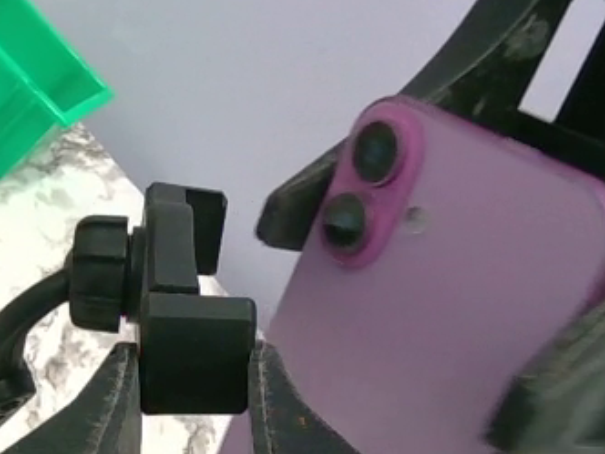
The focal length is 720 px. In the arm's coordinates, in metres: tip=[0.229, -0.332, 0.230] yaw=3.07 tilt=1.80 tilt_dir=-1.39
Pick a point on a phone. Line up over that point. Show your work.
Phone: pixel (456, 250)
Going straight down, the gripper lands at: (197, 360)
Offset right in the image ≈ 0.021 m
Offset up in the image ≈ 0.009 m
Image right, in the arm's axes = (cos(yaw), sin(yaw)) = (cos(3.07), sin(3.07)) = (-0.997, 0.072)
Image up, in the arm's axes = (-sin(yaw), cos(yaw)) = (-0.072, -0.997)
Move = offset right · image right + offset up · image up = 0.021 · (-0.997, 0.072) + 0.009 · (-0.072, -0.997) = (-0.022, -0.007) m
New position = tip + move = (0.229, -0.332) + (-0.022, -0.007) = (0.207, -0.339) m
Length of the move = √((-0.022)² + (-0.007)²) = 0.023 m
Lined up already (within 0.02 m)? 0.023 ≥ 0.02, so no
